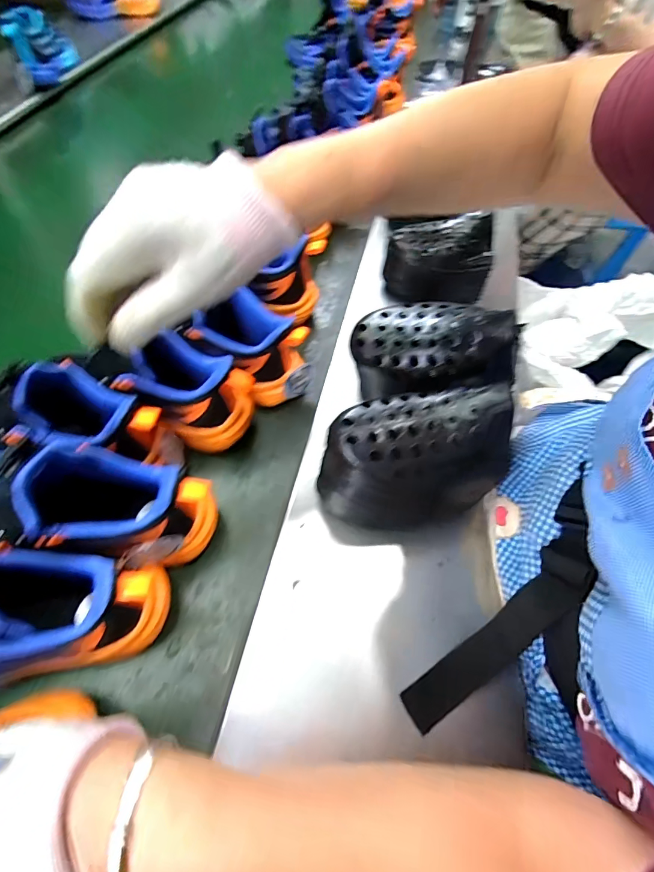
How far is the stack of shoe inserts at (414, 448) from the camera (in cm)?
34.7
